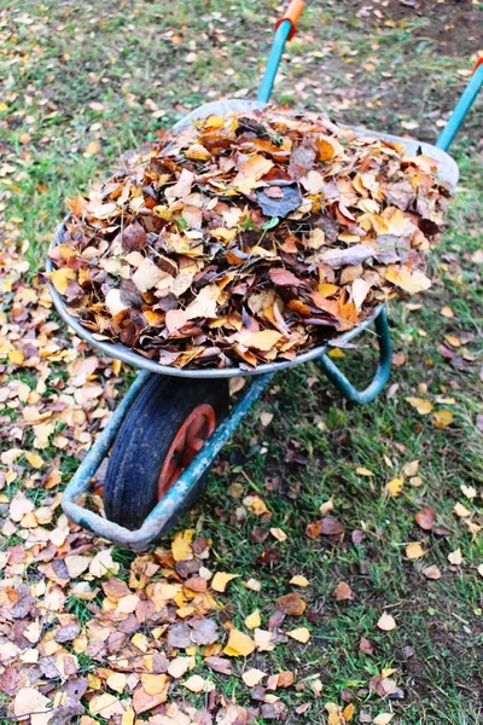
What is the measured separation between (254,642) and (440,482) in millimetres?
903

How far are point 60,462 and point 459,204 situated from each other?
2.36 meters

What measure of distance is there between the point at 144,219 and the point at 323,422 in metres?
1.16

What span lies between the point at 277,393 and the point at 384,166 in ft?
3.24

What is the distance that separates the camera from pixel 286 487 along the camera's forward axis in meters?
2.45

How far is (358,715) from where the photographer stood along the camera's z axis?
192 cm

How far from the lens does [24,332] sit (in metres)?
2.96

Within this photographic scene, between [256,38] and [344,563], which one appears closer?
[344,563]

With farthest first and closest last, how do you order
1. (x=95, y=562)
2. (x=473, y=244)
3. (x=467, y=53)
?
(x=467, y=53) → (x=473, y=244) → (x=95, y=562)

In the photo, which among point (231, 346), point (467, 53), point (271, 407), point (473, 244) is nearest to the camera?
point (231, 346)

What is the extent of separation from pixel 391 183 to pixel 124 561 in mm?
1487

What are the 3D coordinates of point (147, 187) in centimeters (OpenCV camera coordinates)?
(-26, -49, 191)

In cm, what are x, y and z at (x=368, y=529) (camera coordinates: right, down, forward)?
(44, 57, 232)

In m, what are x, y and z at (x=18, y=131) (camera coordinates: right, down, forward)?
(-1.32, -1.37, 4.00)

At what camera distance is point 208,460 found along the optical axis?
6.17 feet

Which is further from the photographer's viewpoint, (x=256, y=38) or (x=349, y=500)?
(x=256, y=38)

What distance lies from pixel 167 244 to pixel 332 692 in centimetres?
135

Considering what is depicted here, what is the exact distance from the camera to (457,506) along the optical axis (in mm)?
2379

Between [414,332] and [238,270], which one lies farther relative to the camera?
[414,332]

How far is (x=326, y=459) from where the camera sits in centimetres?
252

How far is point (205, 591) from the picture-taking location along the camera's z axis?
2.15 m

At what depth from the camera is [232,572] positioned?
220cm

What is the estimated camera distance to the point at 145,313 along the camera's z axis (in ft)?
5.57
